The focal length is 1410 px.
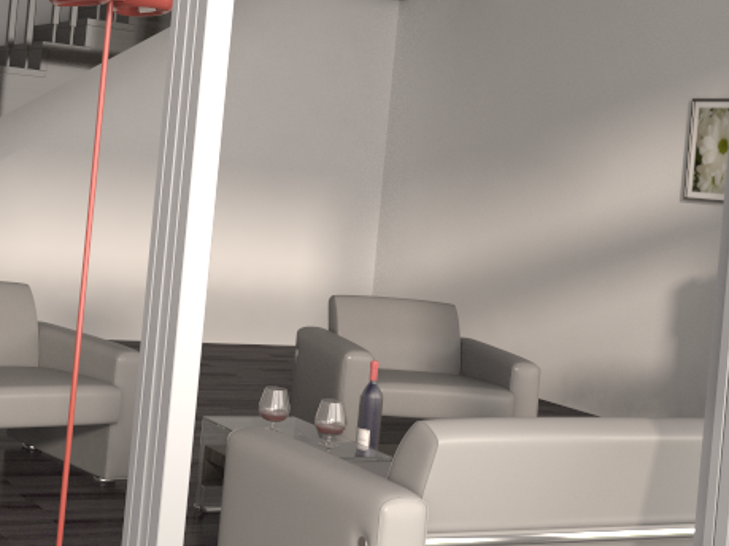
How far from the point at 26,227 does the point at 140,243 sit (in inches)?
33.9

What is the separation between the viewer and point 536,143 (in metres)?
9.40

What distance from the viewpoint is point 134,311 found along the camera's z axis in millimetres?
9895

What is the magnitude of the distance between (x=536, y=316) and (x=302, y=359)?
2.82 metres

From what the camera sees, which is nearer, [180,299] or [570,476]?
[180,299]

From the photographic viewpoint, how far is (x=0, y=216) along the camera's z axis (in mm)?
9280

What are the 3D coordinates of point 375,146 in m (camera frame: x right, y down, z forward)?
(0.08, -0.97, 10.83)

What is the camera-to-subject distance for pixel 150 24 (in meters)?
8.65

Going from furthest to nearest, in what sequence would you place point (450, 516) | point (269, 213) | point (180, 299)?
1. point (269, 213)
2. point (450, 516)
3. point (180, 299)

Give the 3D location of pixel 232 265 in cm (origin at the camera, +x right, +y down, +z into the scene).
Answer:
(-96, -5, 1028)

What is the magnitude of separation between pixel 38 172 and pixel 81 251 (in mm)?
638

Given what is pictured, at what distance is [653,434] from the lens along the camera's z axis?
13.0 ft

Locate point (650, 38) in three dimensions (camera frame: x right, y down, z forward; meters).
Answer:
(1.69, -1.40, 8.56)

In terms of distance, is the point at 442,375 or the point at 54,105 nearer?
the point at 442,375

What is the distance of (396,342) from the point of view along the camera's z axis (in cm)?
701

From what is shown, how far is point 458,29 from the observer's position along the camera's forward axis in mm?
10156

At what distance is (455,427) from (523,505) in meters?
0.33

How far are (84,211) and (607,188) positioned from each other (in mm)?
3490

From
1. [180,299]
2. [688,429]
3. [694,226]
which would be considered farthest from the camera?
[694,226]

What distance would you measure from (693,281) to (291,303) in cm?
335

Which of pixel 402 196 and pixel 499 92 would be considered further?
pixel 402 196

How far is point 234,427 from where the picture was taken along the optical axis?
518cm

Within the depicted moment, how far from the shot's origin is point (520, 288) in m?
9.48
